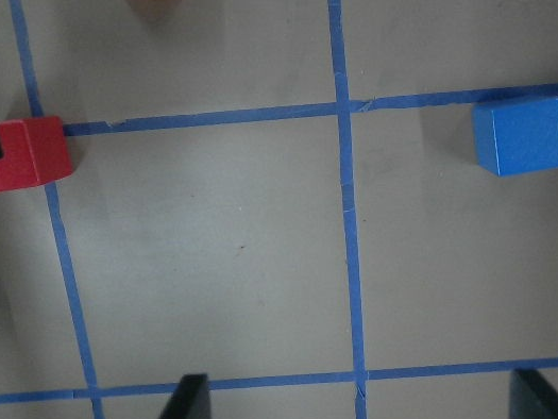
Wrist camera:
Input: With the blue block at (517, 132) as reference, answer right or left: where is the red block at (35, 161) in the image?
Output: left
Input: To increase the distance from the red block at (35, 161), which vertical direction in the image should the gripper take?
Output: down
